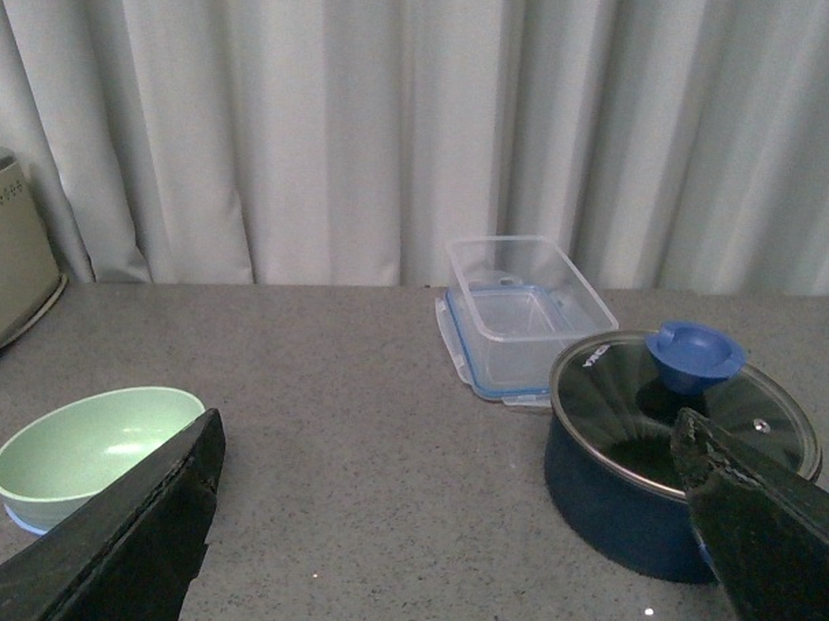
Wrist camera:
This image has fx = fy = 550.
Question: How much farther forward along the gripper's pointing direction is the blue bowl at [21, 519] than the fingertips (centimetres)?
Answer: Roughly 14.0 cm

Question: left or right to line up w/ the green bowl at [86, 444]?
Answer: Left

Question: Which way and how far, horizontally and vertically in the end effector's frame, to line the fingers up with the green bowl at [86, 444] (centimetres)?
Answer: Left 24.5 cm, down 23.5 cm

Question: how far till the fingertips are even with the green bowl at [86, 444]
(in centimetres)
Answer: Roughly 22.8 cm

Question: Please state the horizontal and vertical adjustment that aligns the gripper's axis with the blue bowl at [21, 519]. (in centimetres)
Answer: Left 23.5 cm, down 21.0 cm

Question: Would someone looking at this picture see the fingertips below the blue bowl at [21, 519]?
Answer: No

